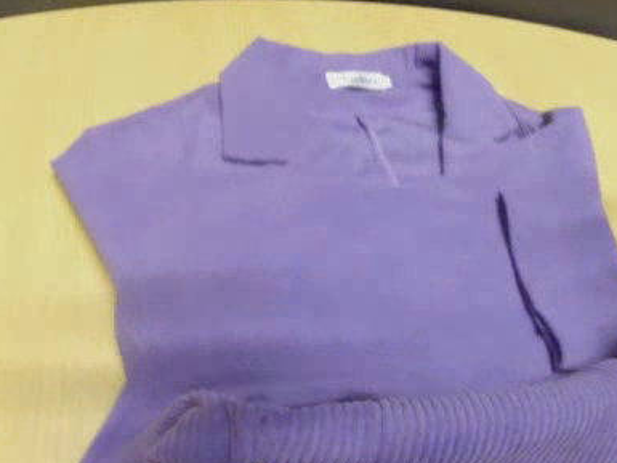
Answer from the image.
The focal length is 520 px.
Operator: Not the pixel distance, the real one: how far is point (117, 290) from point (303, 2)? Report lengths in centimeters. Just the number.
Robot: 40.6
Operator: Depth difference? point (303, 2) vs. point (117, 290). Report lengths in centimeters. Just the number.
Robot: 22.8
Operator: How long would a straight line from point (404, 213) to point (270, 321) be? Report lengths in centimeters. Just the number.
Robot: 12.1
